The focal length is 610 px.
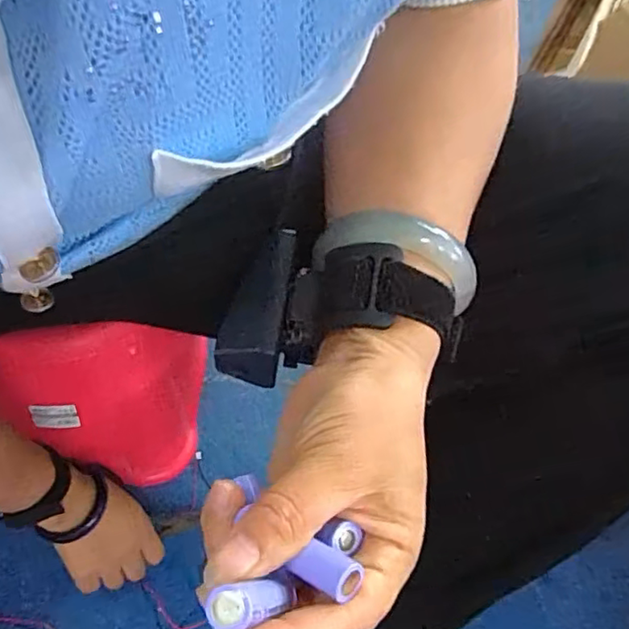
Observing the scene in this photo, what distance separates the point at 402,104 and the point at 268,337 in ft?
0.370

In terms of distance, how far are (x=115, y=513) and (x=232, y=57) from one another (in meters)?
0.381

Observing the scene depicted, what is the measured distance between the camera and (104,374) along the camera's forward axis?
49.2cm

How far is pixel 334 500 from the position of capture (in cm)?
19.5

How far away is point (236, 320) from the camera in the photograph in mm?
288

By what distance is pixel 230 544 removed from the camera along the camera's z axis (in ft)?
0.596

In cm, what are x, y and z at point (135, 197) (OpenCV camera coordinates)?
(-7.0, -4.1, 24.0)

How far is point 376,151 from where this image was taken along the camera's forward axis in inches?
11.71

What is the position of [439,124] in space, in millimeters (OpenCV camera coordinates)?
(48, -73, 289)

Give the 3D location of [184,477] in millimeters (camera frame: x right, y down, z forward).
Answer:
(-137, 172, 593)

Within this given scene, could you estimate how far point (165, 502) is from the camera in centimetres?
56.1

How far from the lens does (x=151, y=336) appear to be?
0.495m

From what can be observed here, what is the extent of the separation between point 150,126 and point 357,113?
0.116 meters

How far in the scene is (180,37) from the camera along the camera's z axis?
194mm

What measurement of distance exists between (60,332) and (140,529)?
17.8 centimetres

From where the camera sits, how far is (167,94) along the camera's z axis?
0.207 metres

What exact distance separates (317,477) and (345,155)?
0.166 meters
